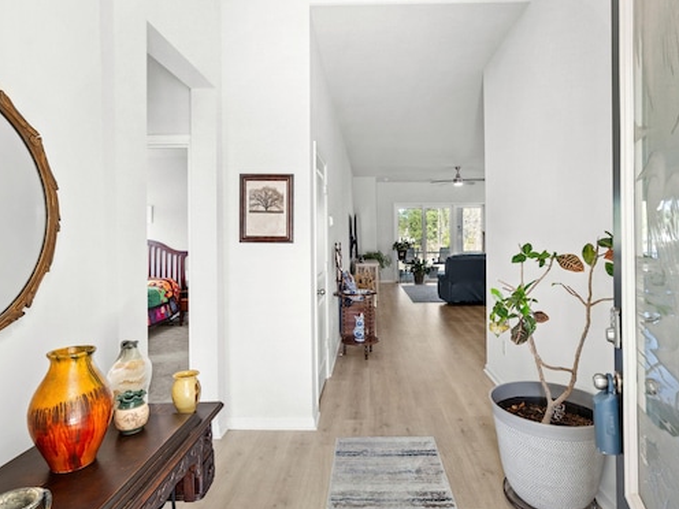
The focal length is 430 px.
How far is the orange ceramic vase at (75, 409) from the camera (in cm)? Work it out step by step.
Edge pixels: (93, 346), (49, 470)
True size ≈ 30.2 cm
Apparent size = √((93 - 49)² + (470 - 346)²) = 132 px
Depth = focal length · true size / apparent size = 430 · 30.2 / 132 = 98.4 cm
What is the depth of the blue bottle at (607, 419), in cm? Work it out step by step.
Edge pixels: (605, 373), (608, 455)
True size ≈ 22.3 cm
Apparent size = √((608 - 605)² + (455 - 373)²) = 82 px
Depth = focal length · true size / apparent size = 430 · 22.3 / 82 = 116.9 cm
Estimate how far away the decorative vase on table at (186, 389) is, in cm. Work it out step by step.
Edge pixels: (186, 369), (186, 413)
True size ≈ 14.1 cm
Apparent size = 413 - 369 = 44 px
Depth = focal length · true size / apparent size = 430 · 14.1 / 44 = 137.8 cm
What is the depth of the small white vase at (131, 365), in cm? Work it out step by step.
Edge pixels: (127, 339), (127, 392)
True size ≈ 16.4 cm
Apparent size = 392 - 339 = 53 px
Depth = focal length · true size / apparent size = 430 · 16.4 / 53 = 133.1 cm
